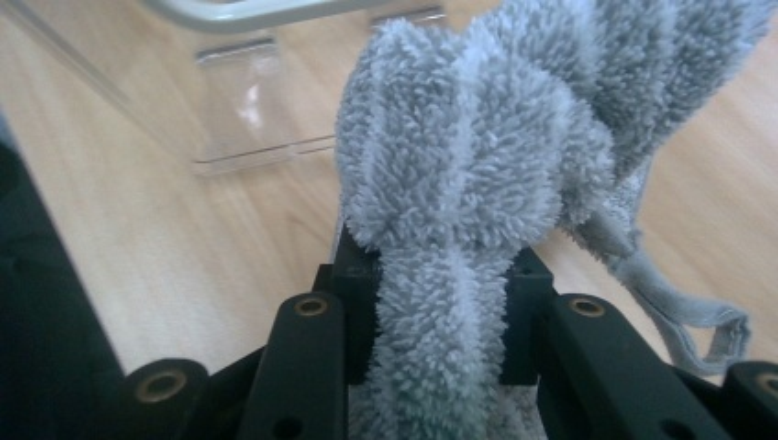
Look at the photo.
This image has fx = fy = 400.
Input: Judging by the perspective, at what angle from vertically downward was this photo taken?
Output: about 18 degrees
